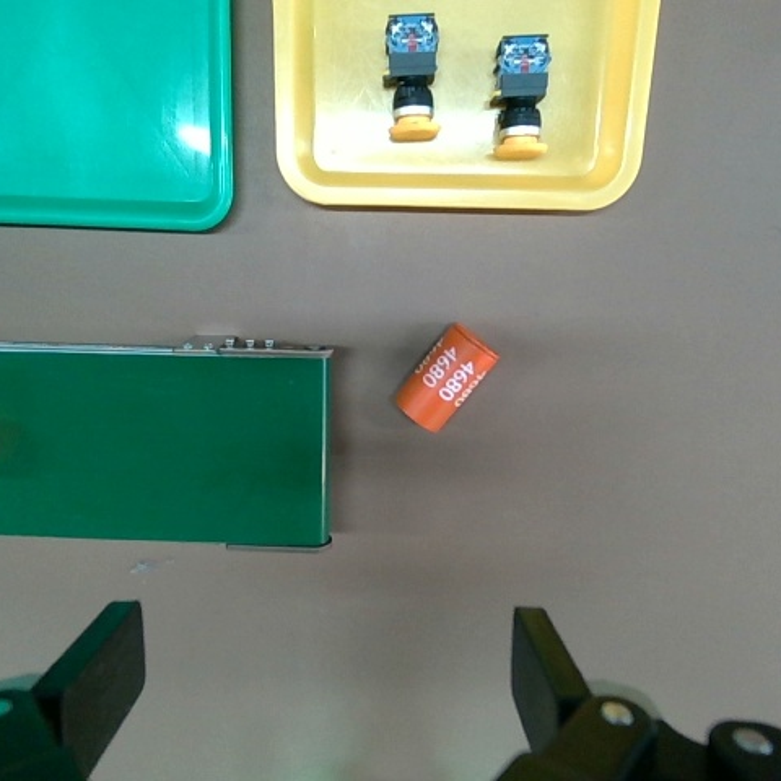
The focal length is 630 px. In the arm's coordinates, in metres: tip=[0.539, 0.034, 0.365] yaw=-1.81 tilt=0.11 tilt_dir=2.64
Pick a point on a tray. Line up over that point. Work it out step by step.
Tray: pixel (340, 158)
Going straight down, the gripper lands at: (370, 364)
Error right in the image ≈ -0.020 m
Error up in the image ≈ 0.162 m
Image right, in the arm's axes = (cos(yaw), sin(yaw)) = (cos(-1.81), sin(-1.81)) = (-0.237, -0.972)
Image up, in the arm's axes = (-sin(yaw), cos(yaw)) = (0.972, -0.237)
Move = error right × image right + error up × image up = -0.020 × (-0.237, -0.972) + 0.162 × (0.972, -0.237) = (0.162, -0.019) m
Target = tip + move = (0.539, 0.034) + (0.162, -0.019) = (0.701, 0.015) m
Distance to move = √(0.162² + (-0.019)²) = 0.163 m
Lined up before the move (within 0.02 m)? 0.163 ≥ 0.02, so no
